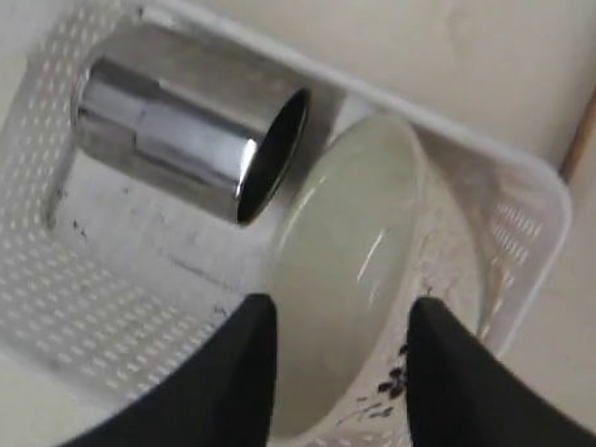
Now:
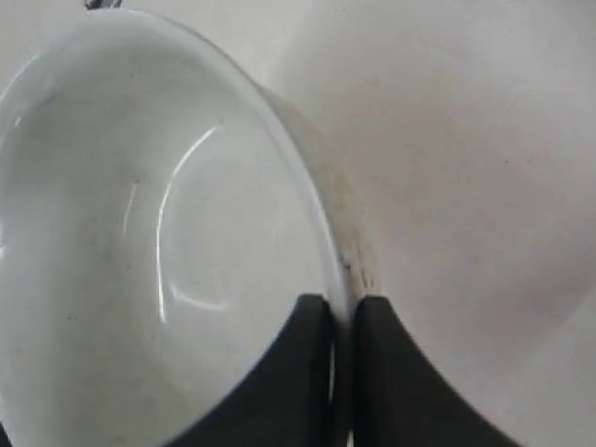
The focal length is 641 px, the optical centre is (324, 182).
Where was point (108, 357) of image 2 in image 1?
out of view
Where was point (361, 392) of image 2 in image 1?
on the gripper
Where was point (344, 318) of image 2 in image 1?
on the gripper
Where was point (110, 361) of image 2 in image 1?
out of view
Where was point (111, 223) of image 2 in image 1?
out of view
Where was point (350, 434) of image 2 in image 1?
on the gripper
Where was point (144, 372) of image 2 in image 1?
out of view
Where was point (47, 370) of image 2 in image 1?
out of view
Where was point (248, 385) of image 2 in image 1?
on the gripper
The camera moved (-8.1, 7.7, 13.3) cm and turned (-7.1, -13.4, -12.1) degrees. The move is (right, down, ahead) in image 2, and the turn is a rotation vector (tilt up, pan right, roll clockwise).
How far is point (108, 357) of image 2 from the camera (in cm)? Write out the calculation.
Same point in image 1: out of view, so can't triangulate
Estimated depth: about 18.8 cm
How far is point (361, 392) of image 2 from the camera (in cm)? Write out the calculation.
Same point in image 1: it moves with the camera, so can't triangulate
Estimated depth: about 9.3 cm
